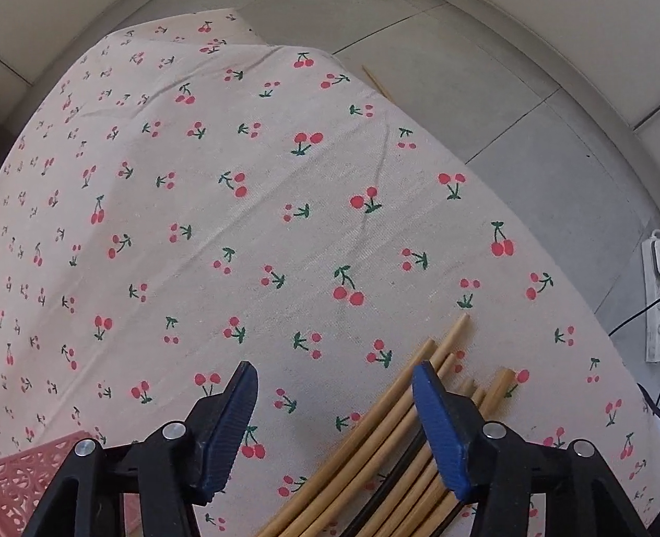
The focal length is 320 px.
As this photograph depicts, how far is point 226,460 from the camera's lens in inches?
2.90

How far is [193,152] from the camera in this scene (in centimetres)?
15.8

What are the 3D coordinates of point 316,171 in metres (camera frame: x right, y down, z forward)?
(-0.007, -0.047, 0.150)

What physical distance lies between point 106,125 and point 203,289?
14.5cm

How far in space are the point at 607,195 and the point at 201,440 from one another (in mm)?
615

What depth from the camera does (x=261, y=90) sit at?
0.164 m

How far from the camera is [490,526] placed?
0.042 metres

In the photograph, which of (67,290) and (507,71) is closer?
(67,290)

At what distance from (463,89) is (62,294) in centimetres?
56.8

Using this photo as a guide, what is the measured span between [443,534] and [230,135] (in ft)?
0.784

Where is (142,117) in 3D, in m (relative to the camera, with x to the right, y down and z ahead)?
(-0.117, -0.096, 0.161)

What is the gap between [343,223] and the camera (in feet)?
0.474

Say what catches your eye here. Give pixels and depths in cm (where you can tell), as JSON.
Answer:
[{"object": "pink slotted basket", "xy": [20, 486]}, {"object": "cherry-print tablecloth", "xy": [213, 198], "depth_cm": 15.2}]

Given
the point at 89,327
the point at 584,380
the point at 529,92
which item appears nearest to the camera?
the point at 584,380

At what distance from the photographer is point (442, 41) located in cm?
45.7

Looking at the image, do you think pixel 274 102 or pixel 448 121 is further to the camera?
pixel 448 121

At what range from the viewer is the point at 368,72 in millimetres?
453

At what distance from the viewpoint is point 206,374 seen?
139mm
